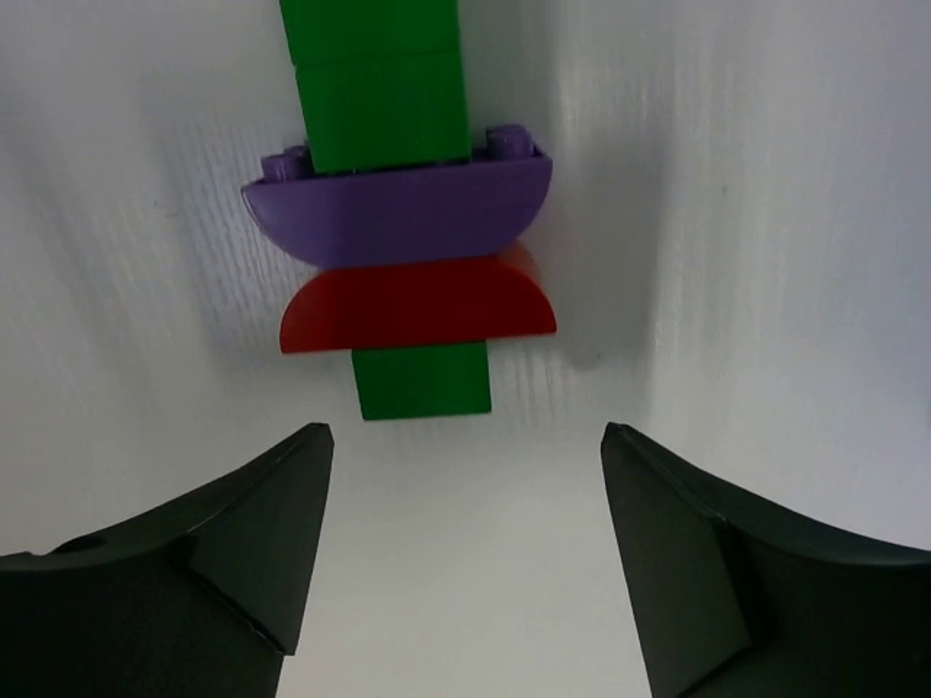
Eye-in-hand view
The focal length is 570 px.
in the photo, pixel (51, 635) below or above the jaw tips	Below.
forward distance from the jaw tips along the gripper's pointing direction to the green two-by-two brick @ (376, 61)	1.1 in.
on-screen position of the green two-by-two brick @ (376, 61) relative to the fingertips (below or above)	Above.
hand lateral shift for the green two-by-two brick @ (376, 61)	0.6 in left.
